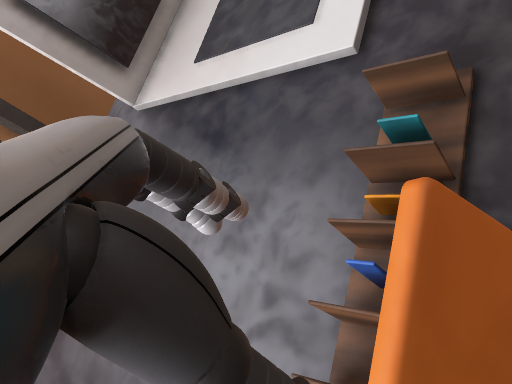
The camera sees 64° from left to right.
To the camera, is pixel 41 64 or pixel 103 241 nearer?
pixel 103 241

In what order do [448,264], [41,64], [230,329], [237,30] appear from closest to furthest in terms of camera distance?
[230,329], [448,264], [237,30], [41,64]

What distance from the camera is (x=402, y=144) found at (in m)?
0.310

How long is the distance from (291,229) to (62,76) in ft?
6.741

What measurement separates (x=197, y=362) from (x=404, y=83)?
1.128 ft

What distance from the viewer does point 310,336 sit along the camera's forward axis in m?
0.359

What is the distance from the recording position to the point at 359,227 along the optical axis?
0.312 meters

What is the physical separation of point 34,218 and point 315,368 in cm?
32.1

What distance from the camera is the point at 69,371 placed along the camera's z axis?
544 mm

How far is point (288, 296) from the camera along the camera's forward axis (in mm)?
391

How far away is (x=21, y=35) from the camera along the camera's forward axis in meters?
0.666

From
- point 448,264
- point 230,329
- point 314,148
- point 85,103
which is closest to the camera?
point 230,329

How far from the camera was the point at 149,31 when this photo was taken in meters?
0.805

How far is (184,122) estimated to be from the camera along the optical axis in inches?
25.94

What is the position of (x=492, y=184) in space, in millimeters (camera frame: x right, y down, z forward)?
(188, -6, 324)

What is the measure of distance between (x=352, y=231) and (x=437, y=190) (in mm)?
116

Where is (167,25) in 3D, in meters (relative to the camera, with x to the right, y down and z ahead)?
(-0.180, -0.339, 0.831)

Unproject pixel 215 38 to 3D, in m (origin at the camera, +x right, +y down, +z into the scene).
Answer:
(-0.068, -0.258, 0.687)

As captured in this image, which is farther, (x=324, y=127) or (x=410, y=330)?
(x=324, y=127)

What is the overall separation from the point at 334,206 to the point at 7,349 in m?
0.365

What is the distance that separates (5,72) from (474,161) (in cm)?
211.7

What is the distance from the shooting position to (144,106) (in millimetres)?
759
